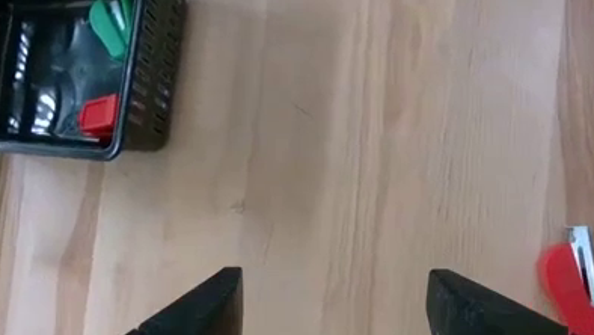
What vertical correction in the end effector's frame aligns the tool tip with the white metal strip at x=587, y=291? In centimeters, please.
down by 3.1 centimeters

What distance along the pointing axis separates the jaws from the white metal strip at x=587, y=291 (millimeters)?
roughly 61 millimeters

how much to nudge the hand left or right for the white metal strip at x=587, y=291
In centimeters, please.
right by 9.7 centimeters

